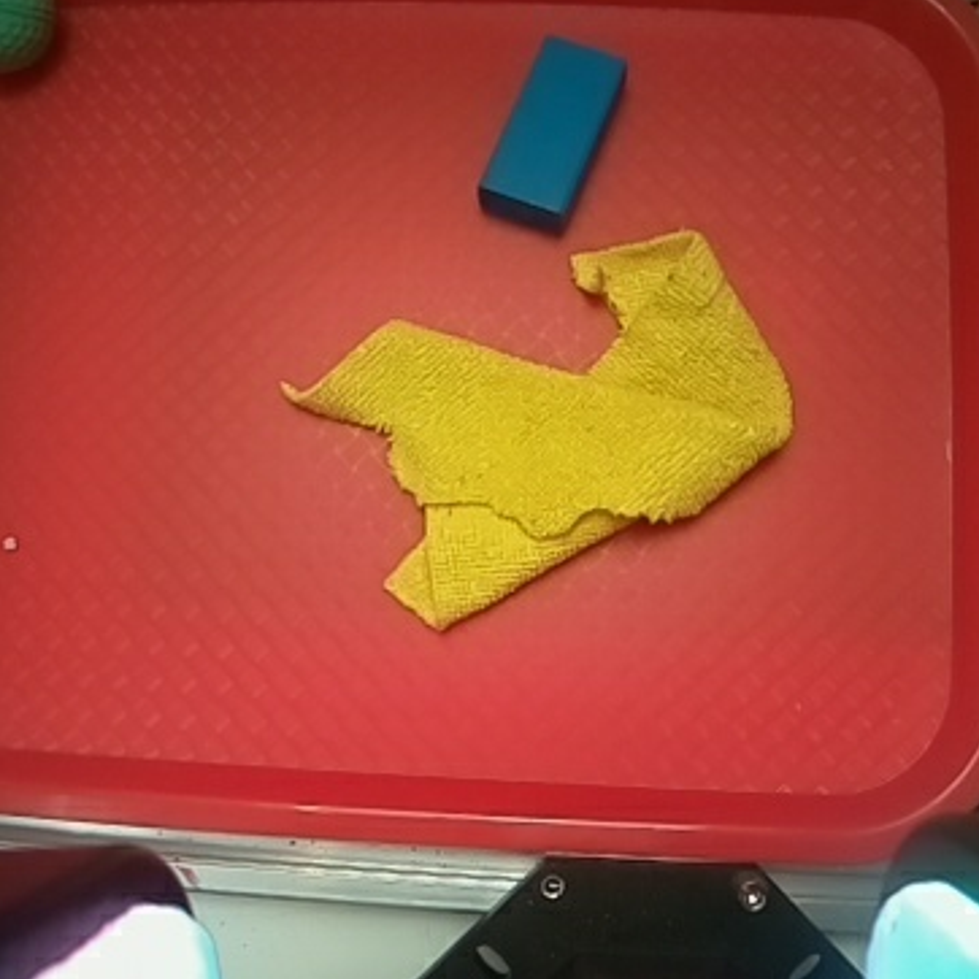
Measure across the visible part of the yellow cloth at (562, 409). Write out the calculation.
Real size ~ 12.7 cm
Edge pixels: (402, 483), (754, 322)
Apparent size = sqrt((754 - 402)**2 + (483 - 322)**2) = 387 px
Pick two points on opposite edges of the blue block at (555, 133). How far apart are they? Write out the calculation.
Real size ~ 3.1 cm
Edge pixels: (512, 115), (596, 151)
Apparent size = sqrt((596 - 512)**2 + (151 - 115)**2) = 91 px
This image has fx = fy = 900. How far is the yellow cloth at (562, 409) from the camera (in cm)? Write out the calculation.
Distance from the camera = focal length * real size / apparent size = 900 * 12.7 / 387 = 29.5 cm
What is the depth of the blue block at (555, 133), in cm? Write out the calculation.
Distance from the camera = focal length * real size / apparent size = 900 * 3.1 / 91 = 30.7 cm
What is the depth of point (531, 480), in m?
0.291
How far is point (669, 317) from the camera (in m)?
0.295
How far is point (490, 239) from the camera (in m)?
0.306
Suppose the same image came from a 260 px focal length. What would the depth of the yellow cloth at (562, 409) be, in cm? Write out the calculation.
Distance from the camera = focal length * real size / apparent size = 260 * 12.7 / 387 = 8.5 cm
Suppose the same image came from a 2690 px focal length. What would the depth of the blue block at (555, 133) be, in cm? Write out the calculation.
Distance from the camera = focal length * real size / apparent size = 2690 * 3.1 / 91 = 91.6 cm
